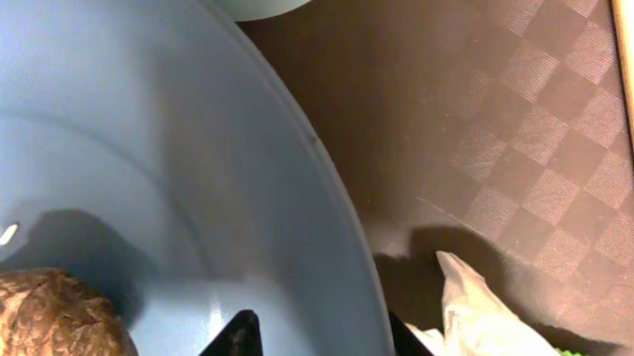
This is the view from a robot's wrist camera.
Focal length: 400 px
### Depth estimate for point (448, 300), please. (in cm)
That's 9.7 cm.

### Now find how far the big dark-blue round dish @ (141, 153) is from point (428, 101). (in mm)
That's roughly 76 mm.

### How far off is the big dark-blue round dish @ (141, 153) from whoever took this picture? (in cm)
It's about 10.2 cm away.

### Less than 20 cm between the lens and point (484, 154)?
yes

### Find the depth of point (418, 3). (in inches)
Roughly 4.0 in.

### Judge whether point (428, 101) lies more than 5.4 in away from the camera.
no

